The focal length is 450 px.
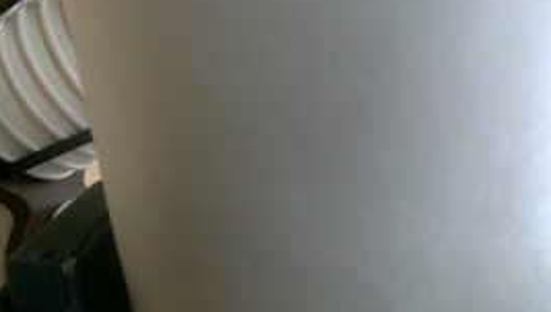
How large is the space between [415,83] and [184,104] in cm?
2.4

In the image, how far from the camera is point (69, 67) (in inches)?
8.02

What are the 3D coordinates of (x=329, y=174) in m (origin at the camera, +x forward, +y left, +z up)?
(0.047, -0.006, -0.002)

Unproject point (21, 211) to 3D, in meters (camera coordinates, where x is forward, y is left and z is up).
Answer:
(0.235, 0.130, -0.029)

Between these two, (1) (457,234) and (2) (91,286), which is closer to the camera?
(1) (457,234)

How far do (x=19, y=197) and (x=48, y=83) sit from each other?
0.065 m

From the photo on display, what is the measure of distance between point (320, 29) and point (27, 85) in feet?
0.668

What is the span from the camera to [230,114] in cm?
4.7

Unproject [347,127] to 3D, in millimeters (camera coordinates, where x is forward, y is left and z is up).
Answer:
(44, -7, 3)

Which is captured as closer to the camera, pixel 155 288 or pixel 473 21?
pixel 473 21

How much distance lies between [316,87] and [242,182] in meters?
0.014

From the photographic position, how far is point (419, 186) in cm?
4.7

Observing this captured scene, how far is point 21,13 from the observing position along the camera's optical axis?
21.0cm

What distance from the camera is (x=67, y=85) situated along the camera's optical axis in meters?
0.207

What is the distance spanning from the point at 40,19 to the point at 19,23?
1.1cm

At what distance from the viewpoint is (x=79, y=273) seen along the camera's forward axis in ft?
0.221

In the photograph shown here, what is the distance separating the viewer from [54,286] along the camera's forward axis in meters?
0.065

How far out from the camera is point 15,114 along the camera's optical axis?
0.696 ft

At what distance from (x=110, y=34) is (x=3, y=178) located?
0.211 metres

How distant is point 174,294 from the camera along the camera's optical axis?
60mm

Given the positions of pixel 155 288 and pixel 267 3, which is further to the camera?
pixel 155 288
